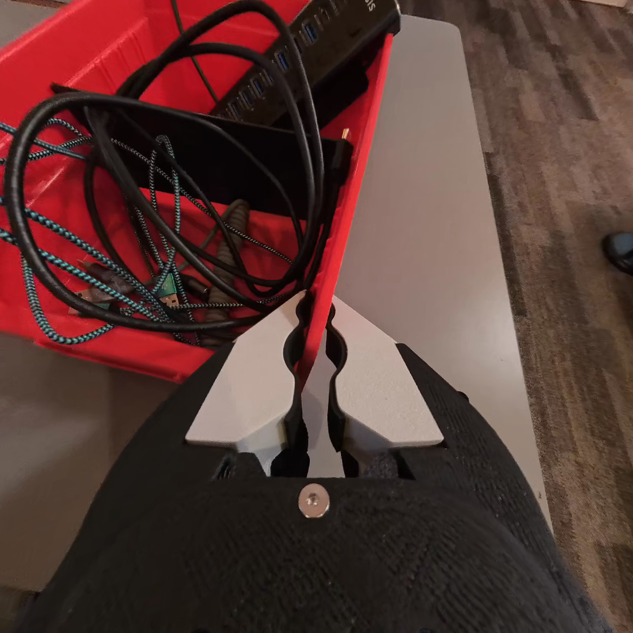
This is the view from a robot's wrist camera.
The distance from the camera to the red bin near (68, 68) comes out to eighteen centimetres.
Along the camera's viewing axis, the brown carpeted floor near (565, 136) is one hundred fifty-nine centimetres out.
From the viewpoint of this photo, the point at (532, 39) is two hundred ten centimetres away.
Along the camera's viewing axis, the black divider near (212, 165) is twenty centimetres out.
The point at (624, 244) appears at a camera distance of one hundred twenty-two centimetres.
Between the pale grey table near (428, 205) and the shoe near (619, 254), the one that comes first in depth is the pale grey table.
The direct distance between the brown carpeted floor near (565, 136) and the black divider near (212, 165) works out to two hundred thirty-one centimetres.
